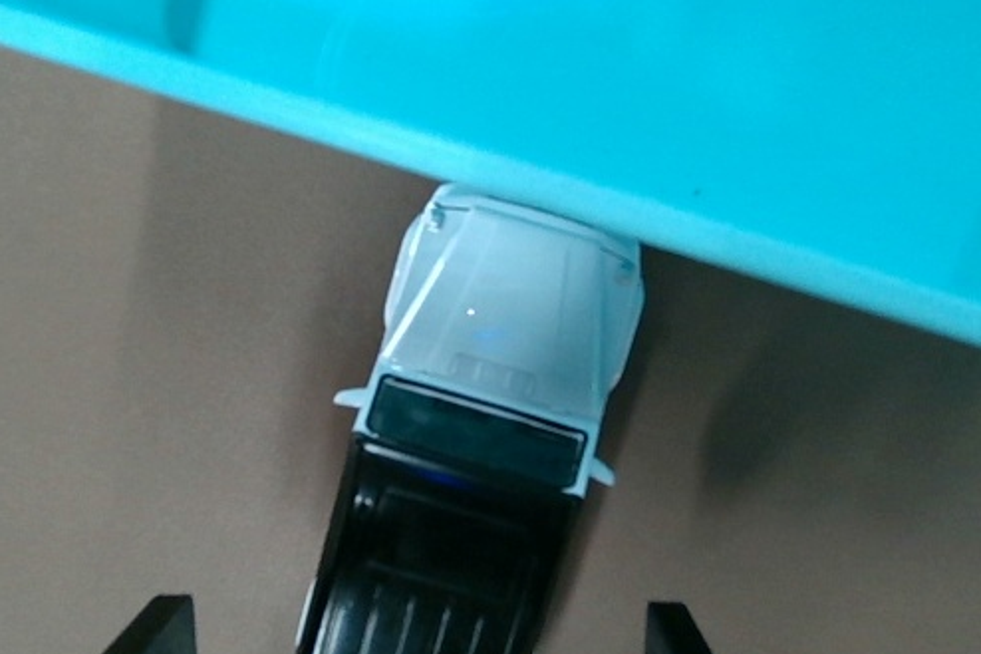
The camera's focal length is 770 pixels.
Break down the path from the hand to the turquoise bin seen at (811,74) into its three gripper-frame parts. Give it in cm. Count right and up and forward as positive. +8.5, +11.7, +1.9
